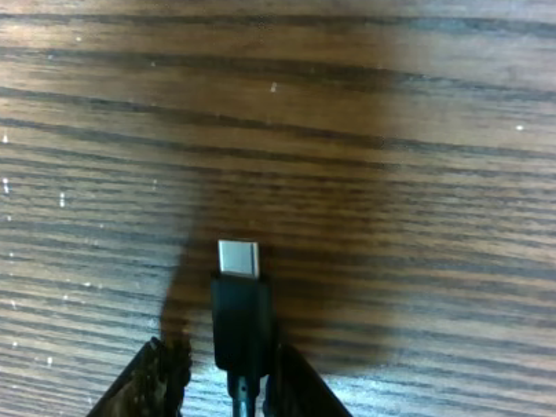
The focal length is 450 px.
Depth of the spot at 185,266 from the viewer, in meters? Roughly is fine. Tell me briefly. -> 0.09 metres from the camera.
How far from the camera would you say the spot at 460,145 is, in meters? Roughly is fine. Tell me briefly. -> The depth is 0.08 metres.
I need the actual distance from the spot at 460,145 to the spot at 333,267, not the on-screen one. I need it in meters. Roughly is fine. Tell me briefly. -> My estimate is 0.03 metres.
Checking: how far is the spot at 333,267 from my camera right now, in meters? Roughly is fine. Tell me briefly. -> It's roughly 0.09 metres from the lens.
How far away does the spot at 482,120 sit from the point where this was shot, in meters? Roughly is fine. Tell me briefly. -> It's roughly 0.08 metres from the lens.
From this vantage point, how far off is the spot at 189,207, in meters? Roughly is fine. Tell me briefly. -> Around 0.09 metres.
